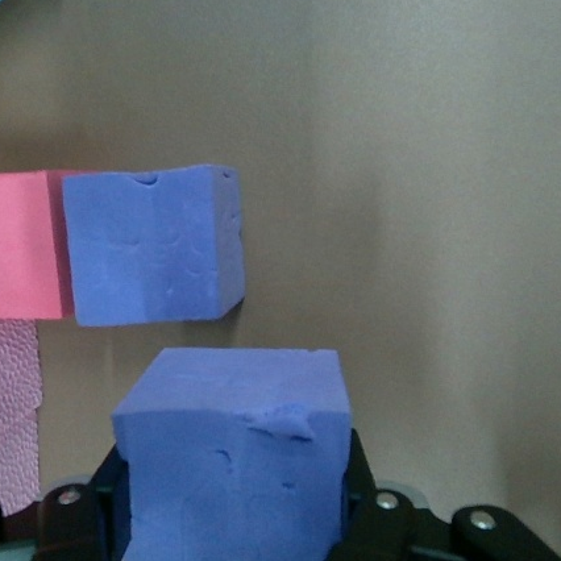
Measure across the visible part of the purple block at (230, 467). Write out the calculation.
Physical span ≈ 5.5 cm
Opposite edges: (131, 467), (345, 467)
Apparent span = 345 - 131 = 214 px
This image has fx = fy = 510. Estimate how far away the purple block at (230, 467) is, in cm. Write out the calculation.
Depth = focal length * physical span / apparent span = 510 * 5.5 / 214 = 13.1 cm
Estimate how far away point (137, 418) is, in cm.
12.9
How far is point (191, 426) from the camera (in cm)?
12.8
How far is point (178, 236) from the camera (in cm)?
19.2
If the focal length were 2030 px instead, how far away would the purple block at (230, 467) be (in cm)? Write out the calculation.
Depth = focal length * physical span / apparent span = 2030 * 5.5 / 214 = 52.2 cm
